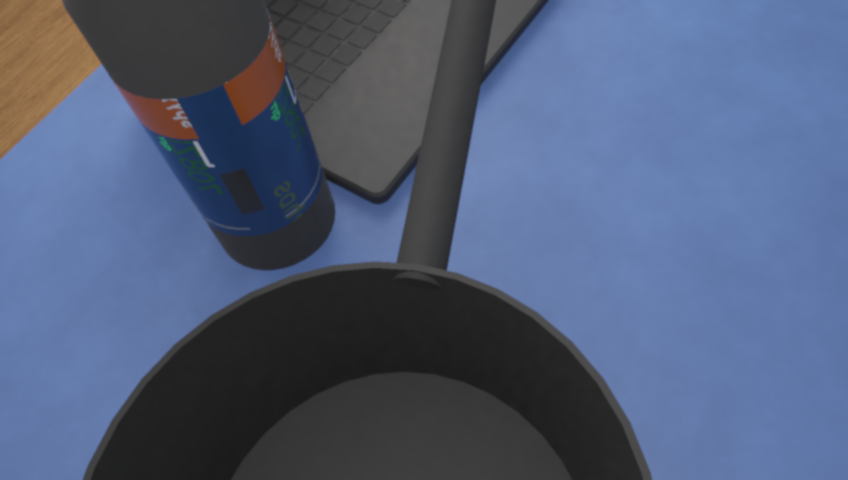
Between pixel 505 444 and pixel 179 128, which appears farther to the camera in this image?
pixel 505 444

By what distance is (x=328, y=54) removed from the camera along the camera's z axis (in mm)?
490

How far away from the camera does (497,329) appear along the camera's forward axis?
0.946 ft

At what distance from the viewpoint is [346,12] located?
0.514m

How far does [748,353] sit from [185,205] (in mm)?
350

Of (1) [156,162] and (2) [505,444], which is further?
(1) [156,162]

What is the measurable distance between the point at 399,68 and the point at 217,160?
19.4 cm

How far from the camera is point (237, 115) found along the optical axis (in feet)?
1.001

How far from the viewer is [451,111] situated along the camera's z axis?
0.981 feet

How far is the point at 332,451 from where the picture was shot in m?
0.349

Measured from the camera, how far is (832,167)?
418mm

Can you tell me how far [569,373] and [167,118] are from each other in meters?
0.202

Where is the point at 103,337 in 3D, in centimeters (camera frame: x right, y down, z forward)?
(-18.9, 5.7, 40.0)

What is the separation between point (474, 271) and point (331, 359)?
106 mm

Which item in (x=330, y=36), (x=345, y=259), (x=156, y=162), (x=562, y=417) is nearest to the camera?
(x=562, y=417)

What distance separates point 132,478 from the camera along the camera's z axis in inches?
10.47

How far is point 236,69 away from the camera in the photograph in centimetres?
28.9

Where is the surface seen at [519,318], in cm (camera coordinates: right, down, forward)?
(3.8, 3.1, 26.6)

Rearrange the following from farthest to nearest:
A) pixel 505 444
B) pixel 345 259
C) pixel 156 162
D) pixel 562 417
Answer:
pixel 156 162 → pixel 345 259 → pixel 505 444 → pixel 562 417

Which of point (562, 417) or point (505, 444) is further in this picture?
point (505, 444)

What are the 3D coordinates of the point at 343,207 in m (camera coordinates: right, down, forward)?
(-0.052, -0.021, 0.434)

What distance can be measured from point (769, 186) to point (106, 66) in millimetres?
371

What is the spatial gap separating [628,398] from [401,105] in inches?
9.33
